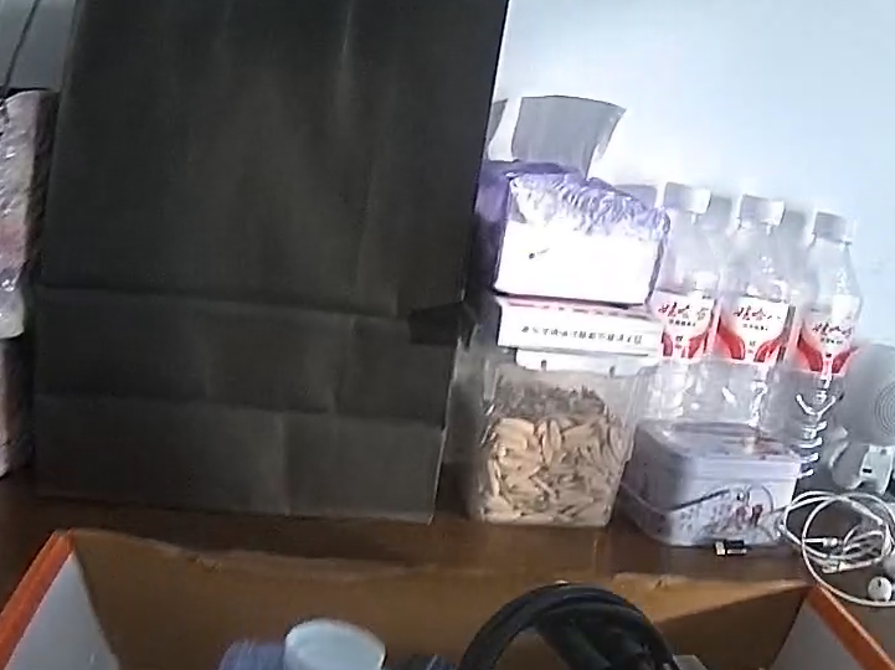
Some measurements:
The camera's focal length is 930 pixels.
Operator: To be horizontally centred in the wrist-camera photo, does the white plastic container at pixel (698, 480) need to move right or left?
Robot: left
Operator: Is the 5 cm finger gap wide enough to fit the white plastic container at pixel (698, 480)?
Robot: no
